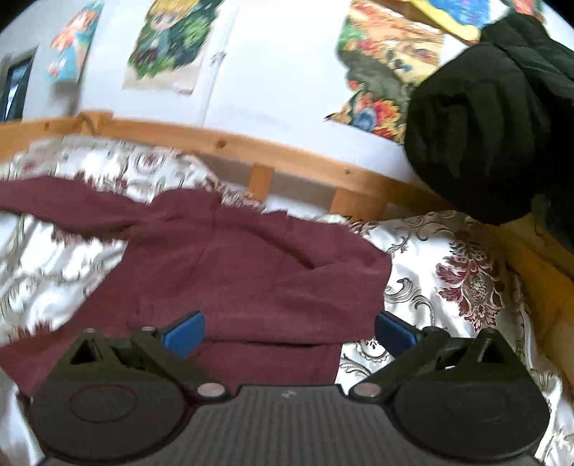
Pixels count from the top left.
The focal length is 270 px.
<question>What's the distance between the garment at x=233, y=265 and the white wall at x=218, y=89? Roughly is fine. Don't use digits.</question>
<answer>Four hundred seventy-four millimetres.</answer>
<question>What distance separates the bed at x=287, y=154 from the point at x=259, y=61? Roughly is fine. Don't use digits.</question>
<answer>Two hundred sixty-five millimetres.</answer>
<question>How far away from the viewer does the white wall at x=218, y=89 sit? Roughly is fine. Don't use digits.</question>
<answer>Five hundred sixty-three millimetres.</answer>
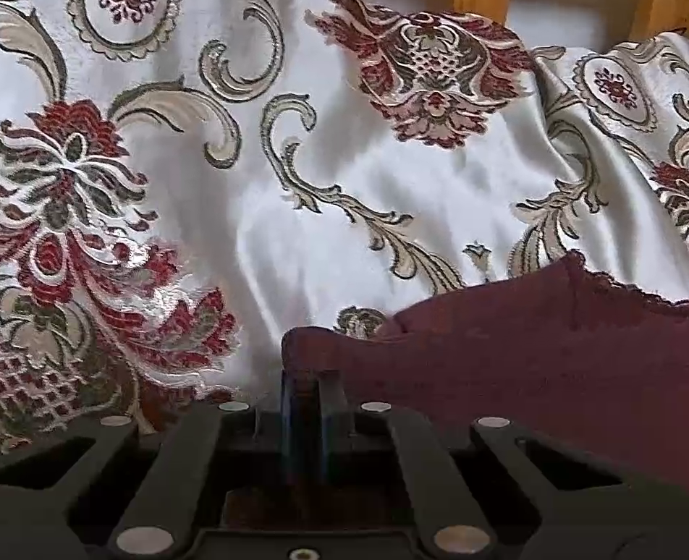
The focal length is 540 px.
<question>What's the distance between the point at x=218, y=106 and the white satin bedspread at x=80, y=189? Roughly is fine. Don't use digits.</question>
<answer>Ninety-seven millimetres.</answer>
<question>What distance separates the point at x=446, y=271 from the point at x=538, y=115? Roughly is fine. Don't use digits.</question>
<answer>One hundred thirty-two millimetres.</answer>
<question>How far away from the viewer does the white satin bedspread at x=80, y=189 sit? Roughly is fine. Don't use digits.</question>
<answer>One hundred ninety-seven millimetres.</answer>
